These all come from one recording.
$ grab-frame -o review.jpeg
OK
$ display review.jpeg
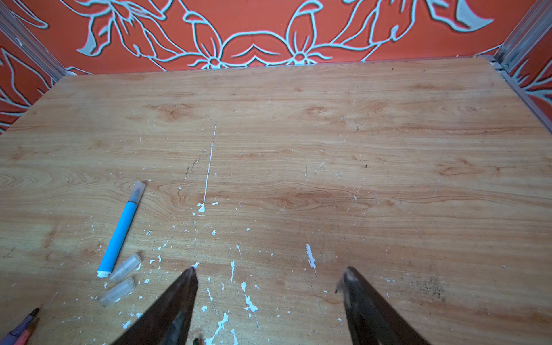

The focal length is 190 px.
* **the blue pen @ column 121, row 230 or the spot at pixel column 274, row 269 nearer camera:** spot at pixel column 274, row 269
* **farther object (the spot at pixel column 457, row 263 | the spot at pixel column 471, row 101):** spot at pixel column 471, row 101
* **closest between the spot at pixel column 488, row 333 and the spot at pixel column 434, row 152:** spot at pixel column 488, row 333
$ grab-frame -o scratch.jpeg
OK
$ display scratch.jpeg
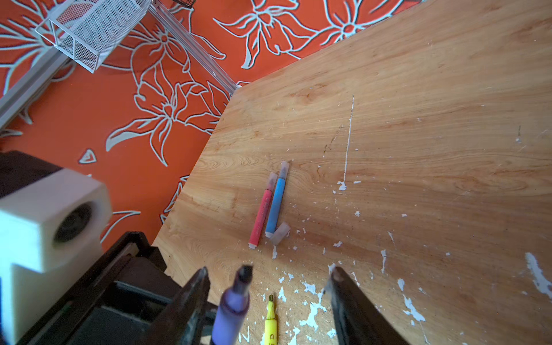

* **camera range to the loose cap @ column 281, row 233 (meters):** 0.31
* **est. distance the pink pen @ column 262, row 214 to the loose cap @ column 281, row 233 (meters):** 0.06
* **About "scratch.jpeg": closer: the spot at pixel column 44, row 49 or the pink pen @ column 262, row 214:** pink pen @ column 262, row 214
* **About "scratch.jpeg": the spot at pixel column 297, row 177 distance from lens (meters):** 0.35
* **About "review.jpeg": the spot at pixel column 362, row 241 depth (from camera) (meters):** 0.25
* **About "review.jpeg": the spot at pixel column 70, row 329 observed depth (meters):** 0.24
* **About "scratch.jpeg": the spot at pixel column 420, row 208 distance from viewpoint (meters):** 0.21
